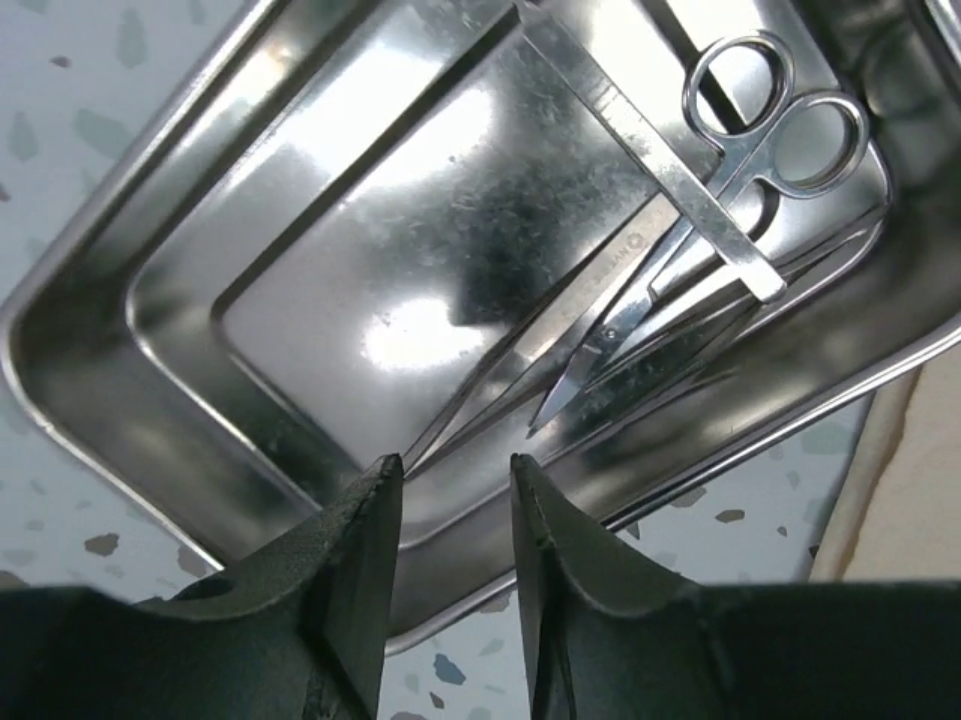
Input: Give the horizontal offset in the image from the fingertips to the metal tray located at x=368, y=186. Measure in millimeters.
Output: 28 millimetres to the left to line up with the metal tray located at x=368, y=186.
Input: Give the horizontal offset in the image from the fingertips to the steel scissors located at x=748, y=150. Measure in millimeters.
Output: 80 millimetres to the right to line up with the steel scissors located at x=748, y=150.
Input: In the direction the gripper is pointing, how far off is the steel scissors located at x=748, y=150 (millimeters)?
Output: Looks like 70 millimetres.
Input: How far must the jaws travel forward to reach the level of the metal tray located at x=368, y=186 (millimeters)?
Output: About 78 millimetres.
